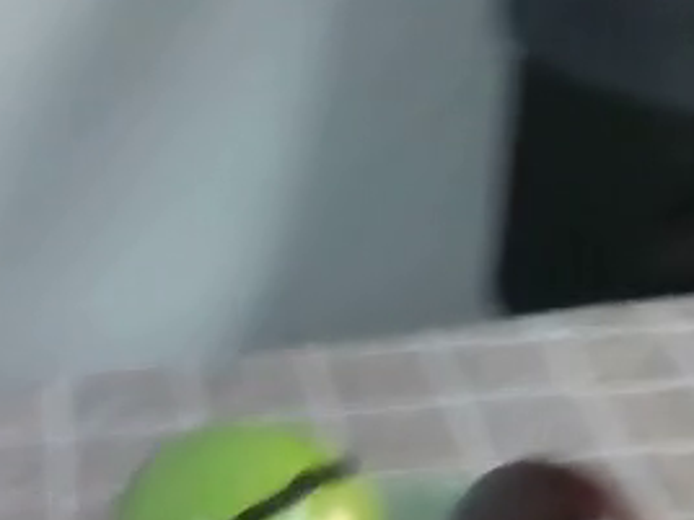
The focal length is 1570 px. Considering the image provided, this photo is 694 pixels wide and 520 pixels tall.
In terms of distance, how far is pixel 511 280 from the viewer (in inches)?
31.35

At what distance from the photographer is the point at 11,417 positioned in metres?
0.543

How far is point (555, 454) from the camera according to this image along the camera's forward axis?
532 mm

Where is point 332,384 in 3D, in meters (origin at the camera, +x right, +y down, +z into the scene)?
(-0.005, 0.045, 0.566)

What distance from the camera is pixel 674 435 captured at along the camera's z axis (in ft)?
1.777

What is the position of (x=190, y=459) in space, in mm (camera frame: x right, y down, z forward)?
(-41, 52, 411)

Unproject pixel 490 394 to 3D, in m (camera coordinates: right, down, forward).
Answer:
(0.051, 0.048, 0.563)

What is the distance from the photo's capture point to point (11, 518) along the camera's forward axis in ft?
1.620

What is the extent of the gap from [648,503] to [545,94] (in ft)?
0.878

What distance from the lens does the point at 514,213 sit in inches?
30.67

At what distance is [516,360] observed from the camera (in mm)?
582

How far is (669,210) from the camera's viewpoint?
2.356 ft

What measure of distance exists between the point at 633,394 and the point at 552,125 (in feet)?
0.649

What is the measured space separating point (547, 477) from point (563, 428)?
0.128 metres

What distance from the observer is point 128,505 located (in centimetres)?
41.5
